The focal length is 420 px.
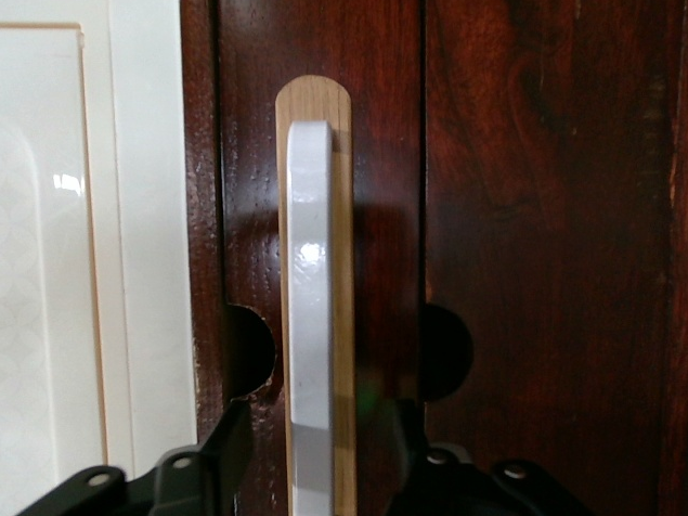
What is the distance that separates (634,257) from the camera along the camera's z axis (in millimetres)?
160

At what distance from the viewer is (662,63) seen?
15.1cm

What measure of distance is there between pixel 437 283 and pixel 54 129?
16.3 centimetres

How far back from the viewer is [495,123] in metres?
0.156

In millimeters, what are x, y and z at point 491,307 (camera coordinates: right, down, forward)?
(58, 19, 163)

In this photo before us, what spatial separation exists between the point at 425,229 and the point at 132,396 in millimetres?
141

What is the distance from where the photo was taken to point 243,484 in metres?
0.179

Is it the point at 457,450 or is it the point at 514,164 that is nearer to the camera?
the point at 457,450

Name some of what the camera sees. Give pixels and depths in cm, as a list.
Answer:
- handle bar (310, 323): 13.7 cm

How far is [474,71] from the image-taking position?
0.507ft

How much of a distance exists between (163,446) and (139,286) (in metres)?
0.070

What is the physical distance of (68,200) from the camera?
170 millimetres

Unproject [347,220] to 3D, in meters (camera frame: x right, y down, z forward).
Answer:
(0.001, -0.014, 0.158)

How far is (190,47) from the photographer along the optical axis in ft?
0.526

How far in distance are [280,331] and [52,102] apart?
127 millimetres

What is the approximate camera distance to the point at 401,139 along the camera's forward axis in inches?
6.28

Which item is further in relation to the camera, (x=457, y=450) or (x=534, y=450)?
(x=534, y=450)
